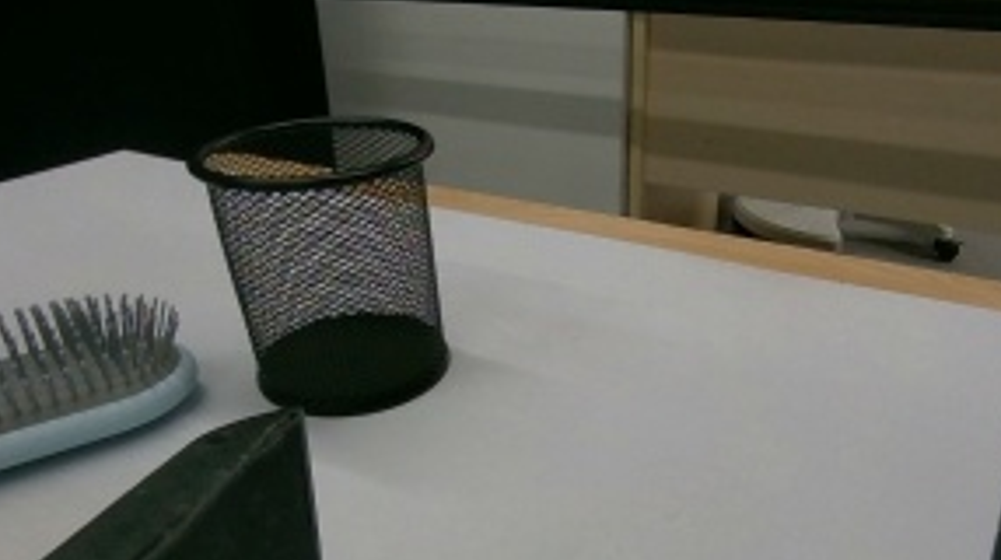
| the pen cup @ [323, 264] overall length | 13 cm |
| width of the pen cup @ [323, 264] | 7 cm |
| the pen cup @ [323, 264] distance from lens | 27 cm |
